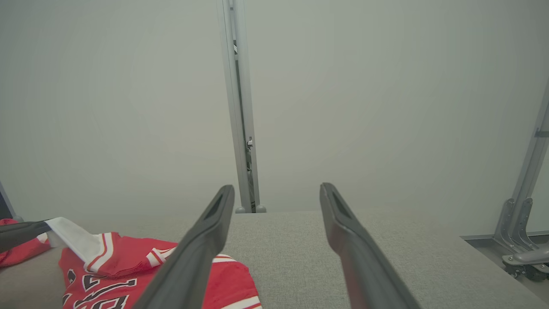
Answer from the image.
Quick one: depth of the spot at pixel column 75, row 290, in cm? Roughly 23.4 centimetres.
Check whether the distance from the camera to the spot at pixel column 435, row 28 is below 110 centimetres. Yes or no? Yes.
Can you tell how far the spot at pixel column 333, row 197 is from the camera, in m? Roughly 0.094 metres.
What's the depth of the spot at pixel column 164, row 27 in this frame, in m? Roughly 0.616 metres.
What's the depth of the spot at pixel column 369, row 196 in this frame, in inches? Roughly 29.1 inches.
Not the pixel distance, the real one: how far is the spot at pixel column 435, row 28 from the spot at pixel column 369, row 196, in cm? Roughly 54.8 centimetres.
